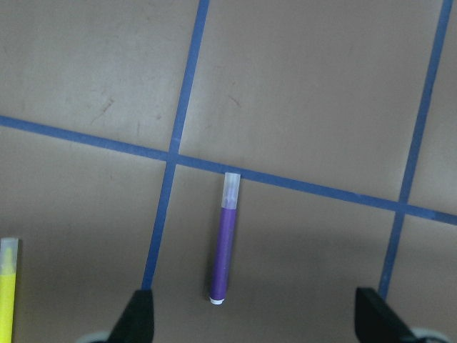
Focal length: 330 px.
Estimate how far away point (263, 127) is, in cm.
33.6
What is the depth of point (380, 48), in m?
0.333
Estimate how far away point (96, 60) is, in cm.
33.4
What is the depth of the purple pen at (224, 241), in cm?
33.0
